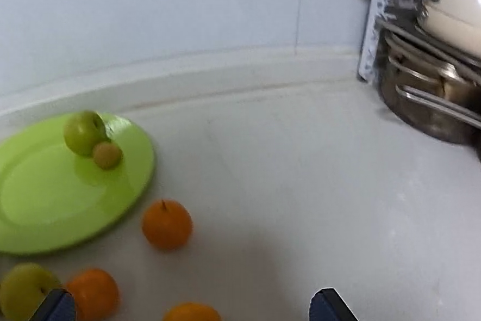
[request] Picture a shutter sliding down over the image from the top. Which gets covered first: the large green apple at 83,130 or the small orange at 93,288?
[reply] the large green apple
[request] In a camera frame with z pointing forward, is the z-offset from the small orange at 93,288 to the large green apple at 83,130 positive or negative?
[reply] positive
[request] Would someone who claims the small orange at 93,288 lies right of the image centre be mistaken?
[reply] yes
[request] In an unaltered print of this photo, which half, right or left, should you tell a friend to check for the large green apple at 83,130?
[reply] left
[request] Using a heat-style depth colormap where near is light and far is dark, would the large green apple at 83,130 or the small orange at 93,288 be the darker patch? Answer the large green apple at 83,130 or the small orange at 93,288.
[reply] the large green apple
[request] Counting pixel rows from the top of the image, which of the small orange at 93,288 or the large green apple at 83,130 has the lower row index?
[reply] the large green apple
